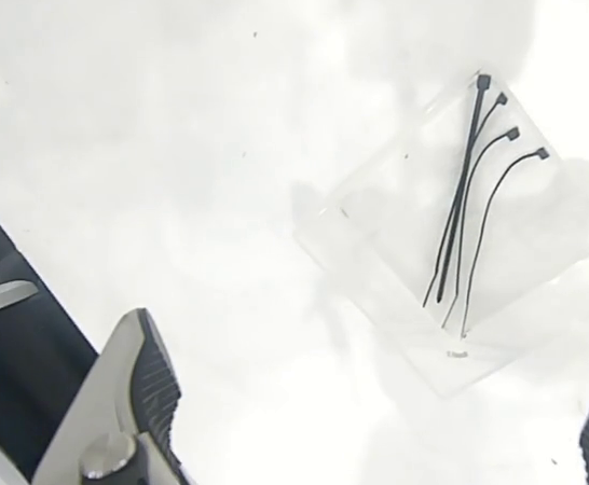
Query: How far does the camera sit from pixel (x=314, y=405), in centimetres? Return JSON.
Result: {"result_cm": 26.2}
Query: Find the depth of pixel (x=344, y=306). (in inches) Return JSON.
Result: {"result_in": 9.2}
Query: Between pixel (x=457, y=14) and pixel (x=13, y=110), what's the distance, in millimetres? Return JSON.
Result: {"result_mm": 216}
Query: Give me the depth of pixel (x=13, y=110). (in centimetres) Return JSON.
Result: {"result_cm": 27.0}
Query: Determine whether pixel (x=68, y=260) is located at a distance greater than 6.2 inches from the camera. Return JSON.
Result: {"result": true}
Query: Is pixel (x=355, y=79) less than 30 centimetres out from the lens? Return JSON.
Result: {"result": true}
